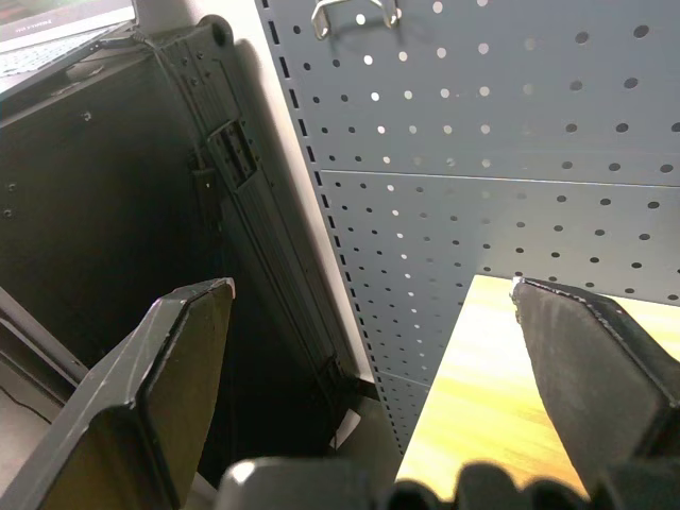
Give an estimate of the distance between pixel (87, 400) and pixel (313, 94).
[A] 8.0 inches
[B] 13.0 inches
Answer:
[B] 13.0 inches
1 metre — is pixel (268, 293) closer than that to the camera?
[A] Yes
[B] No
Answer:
[A] Yes
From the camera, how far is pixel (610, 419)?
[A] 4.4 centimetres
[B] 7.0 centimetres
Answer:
[B] 7.0 centimetres
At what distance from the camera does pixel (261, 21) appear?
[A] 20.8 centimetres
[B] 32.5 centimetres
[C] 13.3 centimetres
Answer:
[B] 32.5 centimetres
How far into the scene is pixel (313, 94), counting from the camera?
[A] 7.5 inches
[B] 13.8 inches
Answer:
[B] 13.8 inches
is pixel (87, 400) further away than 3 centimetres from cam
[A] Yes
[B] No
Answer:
[A] Yes
